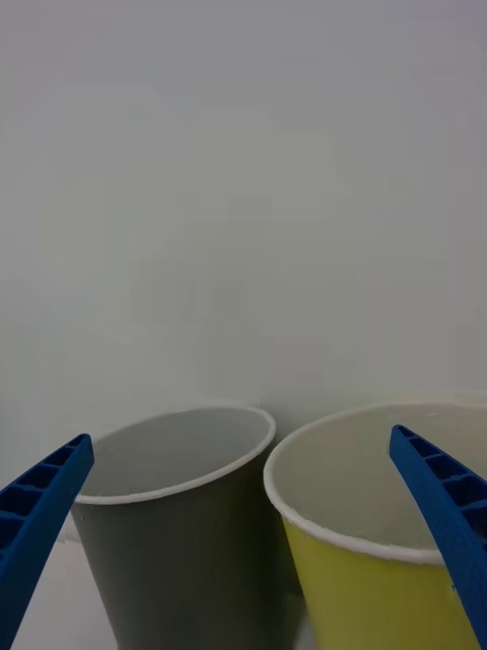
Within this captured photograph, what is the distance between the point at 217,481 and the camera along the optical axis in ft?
0.962

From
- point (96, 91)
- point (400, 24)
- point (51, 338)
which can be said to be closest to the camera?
point (400, 24)

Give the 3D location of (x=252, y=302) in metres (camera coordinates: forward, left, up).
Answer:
(0.411, -0.010, 0.024)

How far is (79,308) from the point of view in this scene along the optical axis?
53.3 cm

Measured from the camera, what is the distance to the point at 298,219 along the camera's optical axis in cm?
37.3

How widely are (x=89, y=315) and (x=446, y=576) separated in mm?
475

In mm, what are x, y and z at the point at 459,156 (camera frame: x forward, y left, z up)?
(306, -168, 131)

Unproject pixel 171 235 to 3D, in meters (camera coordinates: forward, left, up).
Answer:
(0.442, 0.078, 0.101)

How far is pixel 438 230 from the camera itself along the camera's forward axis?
12.65 inches

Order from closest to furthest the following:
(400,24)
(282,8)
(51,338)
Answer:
(400,24) < (282,8) < (51,338)

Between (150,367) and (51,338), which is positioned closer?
(150,367)

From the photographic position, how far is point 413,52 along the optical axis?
0.307 metres

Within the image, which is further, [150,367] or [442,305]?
[150,367]

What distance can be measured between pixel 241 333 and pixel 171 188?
0.175 meters

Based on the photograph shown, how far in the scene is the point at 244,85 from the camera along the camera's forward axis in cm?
37.3

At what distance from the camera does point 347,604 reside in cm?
21.6

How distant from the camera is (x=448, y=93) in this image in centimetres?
30.2

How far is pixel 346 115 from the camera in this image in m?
0.338

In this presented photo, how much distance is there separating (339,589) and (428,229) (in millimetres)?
268

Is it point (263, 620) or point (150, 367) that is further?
point (150, 367)

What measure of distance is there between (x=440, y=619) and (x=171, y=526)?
17.6cm

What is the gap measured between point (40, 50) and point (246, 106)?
29.2cm

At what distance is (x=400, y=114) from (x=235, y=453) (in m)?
0.353
